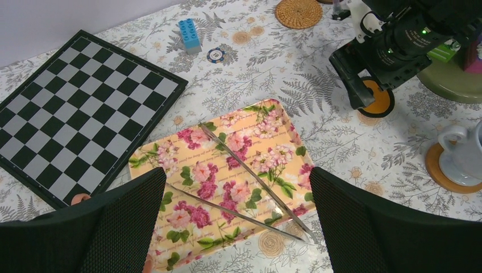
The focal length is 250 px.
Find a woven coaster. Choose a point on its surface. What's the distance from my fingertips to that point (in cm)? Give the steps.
Where the fingertips would meet: pixel (238, 170), depth ≈ 14.9 cm
Woven coaster: pixel (298, 13), depth ≈ 56.1 cm
Ahead = object depth - fingertip depth = 56.1 - 14.9 = 41.2 cm
Right of the fingertips ≈ 13.3 cm
Down from the fingertips ≈ -30.8 cm
Straight-line distance = √(ahead² + right² + down²) = √(41.2² + 13.3² + (-30.8)²) = 53.1 cm
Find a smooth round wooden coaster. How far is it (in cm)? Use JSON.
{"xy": [436, 150], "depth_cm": 41.1}
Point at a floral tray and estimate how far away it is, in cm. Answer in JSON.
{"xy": [196, 230], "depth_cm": 38.9}
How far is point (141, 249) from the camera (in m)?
0.11
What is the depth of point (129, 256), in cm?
10.0
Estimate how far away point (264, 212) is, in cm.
39.3
